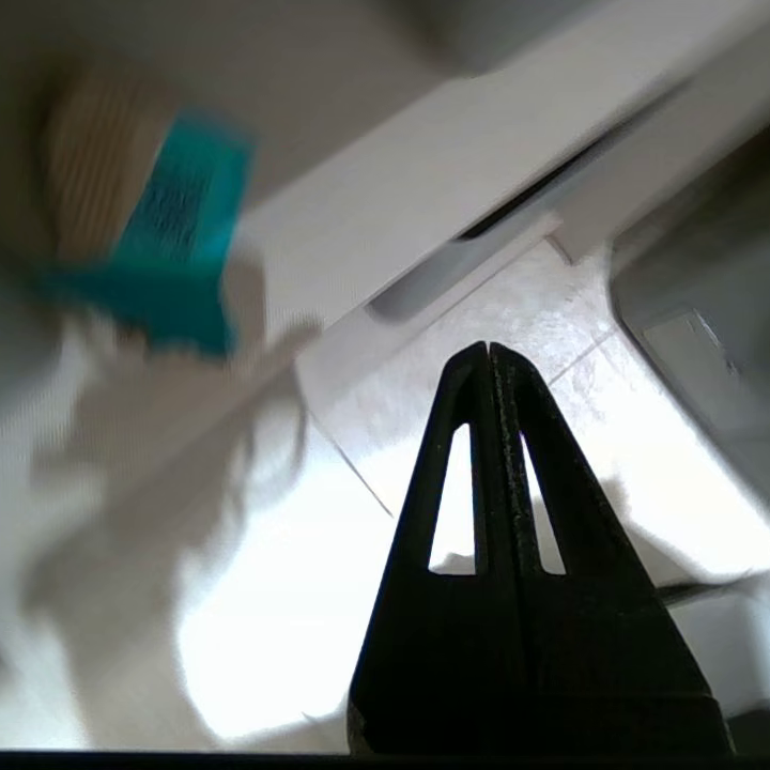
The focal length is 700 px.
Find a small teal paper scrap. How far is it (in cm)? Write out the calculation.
Pixel: (153, 285)
Edges: (133, 326), (229, 132)
Size in the image = √((229 − 133)² + (326 − 132)²) = 216 px
Real size ≈ 10.4 cm
Depth = focal length × real size / size in the image = 700 × 10.4 / 216 = 33.7 cm
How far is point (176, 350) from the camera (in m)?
0.324
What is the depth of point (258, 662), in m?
0.729
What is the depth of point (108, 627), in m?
0.699
